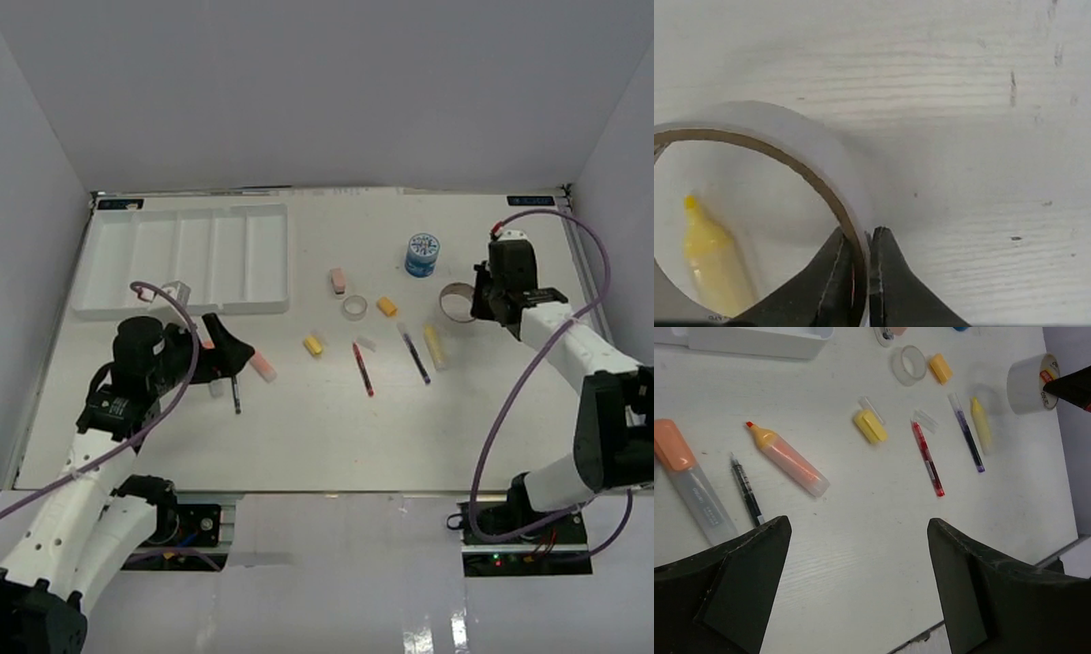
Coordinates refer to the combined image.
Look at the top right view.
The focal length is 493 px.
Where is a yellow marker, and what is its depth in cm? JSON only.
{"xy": [714, 252], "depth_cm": 22.6}
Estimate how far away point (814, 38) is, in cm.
22.5
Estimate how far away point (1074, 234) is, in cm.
23.1
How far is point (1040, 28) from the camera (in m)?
0.221
